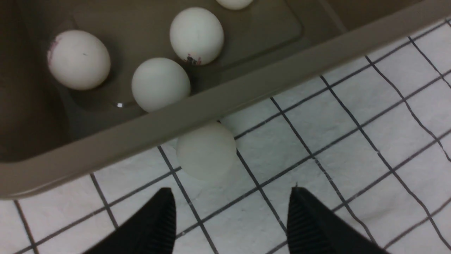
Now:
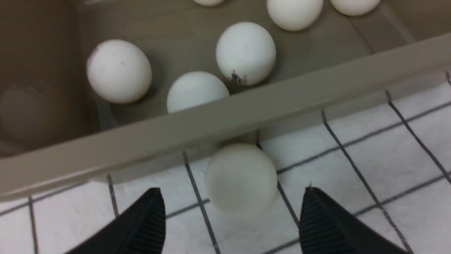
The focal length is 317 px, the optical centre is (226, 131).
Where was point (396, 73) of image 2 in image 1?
[321, 63]
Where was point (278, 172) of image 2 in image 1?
[235, 138]
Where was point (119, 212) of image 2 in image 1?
[101, 188]
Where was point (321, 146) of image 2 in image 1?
[267, 114]
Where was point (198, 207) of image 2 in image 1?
[171, 175]
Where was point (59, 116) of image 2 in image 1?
[31, 110]
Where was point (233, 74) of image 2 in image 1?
[188, 57]
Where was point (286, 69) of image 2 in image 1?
[233, 46]
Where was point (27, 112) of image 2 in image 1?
[8, 112]
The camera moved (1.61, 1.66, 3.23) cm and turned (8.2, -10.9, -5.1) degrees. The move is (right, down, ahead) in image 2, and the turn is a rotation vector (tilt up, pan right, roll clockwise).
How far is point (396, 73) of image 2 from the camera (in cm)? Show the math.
In image 1: (321, 63)
Lens distortion: small
Without the rotation = (321, 63) rotated by (-8.2, 10.9, 5.1) degrees = (393, 118)
Shift in y = 118 - 73 = 45 px
Pixels from centre = 118 - 131 = -13 px
Depth = (focal length * move down - pixels from centre * move ahead) / shift = (317 * 1.66 - (-13) * 3.23) / 45 = (526.22 - (-41.99)) / 45 = 568.21 / 45 = 12.6 cm
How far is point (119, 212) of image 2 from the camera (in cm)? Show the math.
In image 1: (101, 188)
Lens distortion: small
Without the rotation = (101, 188) rotated by (-8.2, 10.9, 5.1) degrees = (157, 223)
Shift in x = 157 - 119 = 38 px
Pixels from centre = 157 - 226 = -69 px
Depth = (focal length * move right - pixels from centre * move ahead) / shift = (317 * 1.61 - (-69) * 3.23) / 38 = (510.37 - (-222.87)) / 38 = 733.24 / 38 = 19.3 cm
